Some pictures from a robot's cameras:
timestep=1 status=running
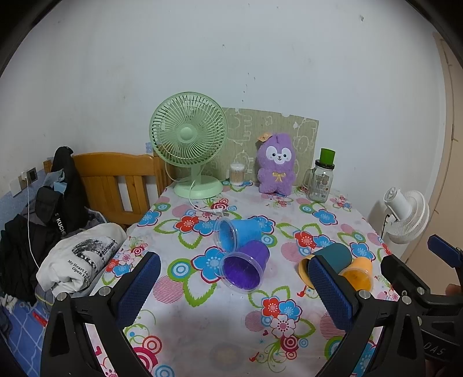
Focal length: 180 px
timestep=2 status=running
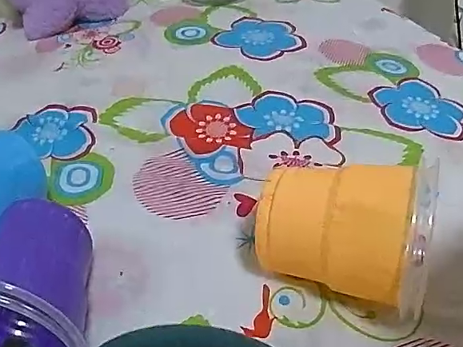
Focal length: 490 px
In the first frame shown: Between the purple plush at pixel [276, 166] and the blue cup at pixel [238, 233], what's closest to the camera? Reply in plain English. When the purple plush at pixel [276, 166] and the blue cup at pixel [238, 233] are compared by distance to the camera, the closer is the blue cup.
